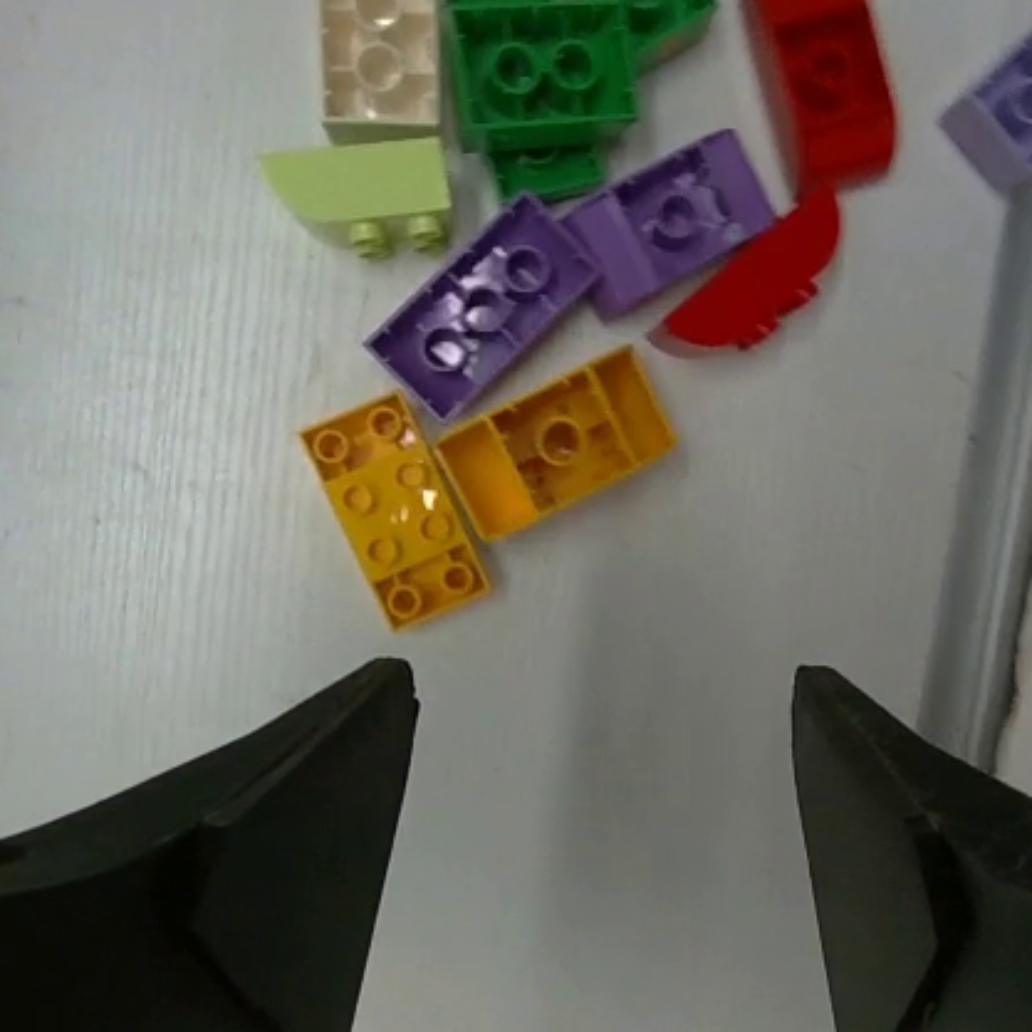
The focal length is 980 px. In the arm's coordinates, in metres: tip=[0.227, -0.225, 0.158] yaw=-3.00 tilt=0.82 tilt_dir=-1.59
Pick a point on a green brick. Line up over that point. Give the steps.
Green brick: pixel (543, 73)
Where the gripper would land: (532, 592)
Offset right in the image ≈ 0.000 m
Offset up in the image ≈ 0.144 m
Image right, in the arm's axes = (cos(yaw), sin(yaw)) = (cos(-3.00), sin(-3.00)) = (-0.990, -0.141)
Image up, in the arm's axes = (-sin(yaw), cos(yaw)) = (0.141, -0.990)
Move = offset right * image right + offset up * image up = 0.000 * (-0.990, -0.141) + 0.144 * (0.141, -0.990) = (0.020, -0.143) m
New position = tip + move = (0.227, -0.225) + (0.020, -0.143) = (0.247, -0.368) m
Length of the move = sqrt(0.020^2 + (-0.143)^2) = 0.144 m
Lined up before the move (within 0.02 m)? 0.144 >= 0.02, so no
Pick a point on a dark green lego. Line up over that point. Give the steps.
Dark green lego: pixel (555, 174)
Where the gripper would land: (532, 592)
Offset right in the image ≈ 0.005 m
Offset up in the image ≈ 0.122 m
Image right, in the arm's axes = (cos(yaw), sin(yaw)) = (cos(-3.00), sin(-3.00)) = (-0.990, -0.141)
Image up, in the arm's axes = (-sin(yaw), cos(yaw)) = (0.141, -0.990)
Move = offset right * image right + offset up * image up = 0.005 * (-0.990, -0.141) + 0.122 * (0.141, -0.990) = (0.012, -0.121) m
New position = tip + move = (0.227, -0.225) + (0.012, -0.121) = (0.239, -0.346) m
Length of the move = sqrt(0.012^2 + (-0.121)^2) = 0.122 m
Lined up before the move (within 0.02 m)? 0.122 >= 0.02, so no
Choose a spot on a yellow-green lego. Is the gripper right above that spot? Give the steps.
Yellow-green lego: pixel (367, 196)
Where the gripper would land: (532, 592)
Offset right in the image ≈ -0.046 m
Offset up in the image ≈ 0.110 m
Image right, in the arm's axes = (cos(yaw), sin(yaw)) = (cos(-3.00), sin(-3.00)) = (-0.990, -0.141)
Image up, in the arm's axes = (-sin(yaw), cos(yaw)) = (0.141, -0.990)
Move = offset right * image right + offset up * image up = -0.046 * (-0.990, -0.141) + 0.110 * (0.141, -0.990) = (0.061, -0.102) m
New position = tip + move = (0.227, -0.225) + (0.061, -0.102) = (0.288, -0.327) m
Length of the move = sqrt(0.061^2 + (-0.102)^2) = 0.119 m
Lined up (within 0.02 m)? 0.119 >= 0.02, so no
